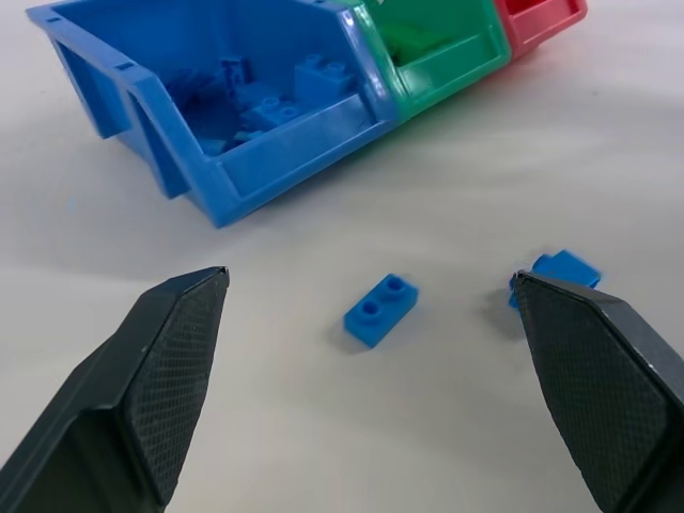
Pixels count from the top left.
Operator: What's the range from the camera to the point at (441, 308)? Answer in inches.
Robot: 7.2 inches
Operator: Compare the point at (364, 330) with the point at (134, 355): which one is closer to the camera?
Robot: the point at (134, 355)
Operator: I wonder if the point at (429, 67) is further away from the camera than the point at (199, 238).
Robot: yes
